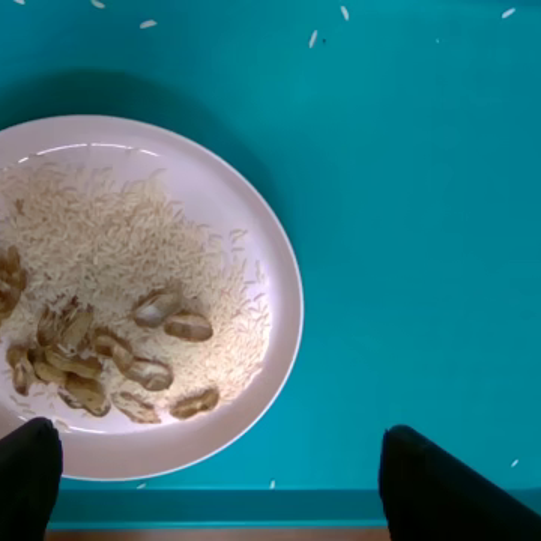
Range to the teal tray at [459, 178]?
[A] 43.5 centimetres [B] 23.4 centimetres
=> B
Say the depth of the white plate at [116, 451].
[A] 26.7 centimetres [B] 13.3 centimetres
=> A
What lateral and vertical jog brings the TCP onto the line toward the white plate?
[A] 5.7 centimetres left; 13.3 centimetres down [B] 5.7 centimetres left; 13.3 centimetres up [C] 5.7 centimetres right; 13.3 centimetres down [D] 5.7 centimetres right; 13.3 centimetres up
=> A
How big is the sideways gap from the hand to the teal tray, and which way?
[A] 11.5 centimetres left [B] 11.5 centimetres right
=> B
